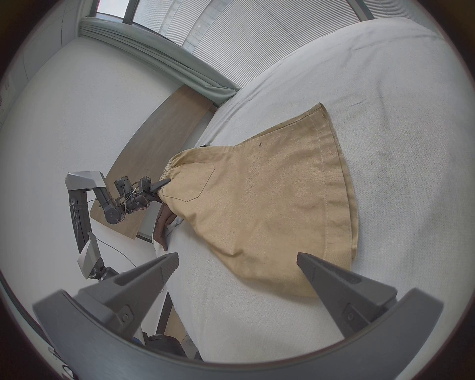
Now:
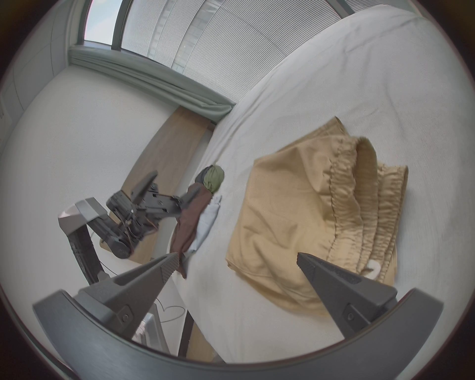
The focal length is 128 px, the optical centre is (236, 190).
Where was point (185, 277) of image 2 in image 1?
[166, 250]
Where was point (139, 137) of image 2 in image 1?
[139, 112]
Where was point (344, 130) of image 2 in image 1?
[326, 116]
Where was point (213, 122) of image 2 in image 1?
[215, 105]
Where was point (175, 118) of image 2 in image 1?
[177, 96]
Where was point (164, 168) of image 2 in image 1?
[160, 144]
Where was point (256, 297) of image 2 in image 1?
[220, 267]
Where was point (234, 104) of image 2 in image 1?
[238, 89]
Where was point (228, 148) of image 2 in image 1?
[224, 130]
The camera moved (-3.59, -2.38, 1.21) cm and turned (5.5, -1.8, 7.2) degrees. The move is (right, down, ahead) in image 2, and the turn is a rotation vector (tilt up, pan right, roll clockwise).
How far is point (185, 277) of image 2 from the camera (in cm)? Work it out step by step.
In image 1: (166, 250)
Lens distortion: too large to triangulate
Depth by eye: about 39.8 cm
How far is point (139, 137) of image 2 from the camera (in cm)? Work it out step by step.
In image 1: (139, 112)
Lens distortion: too large to triangulate
Depth by eye: about 90.1 cm
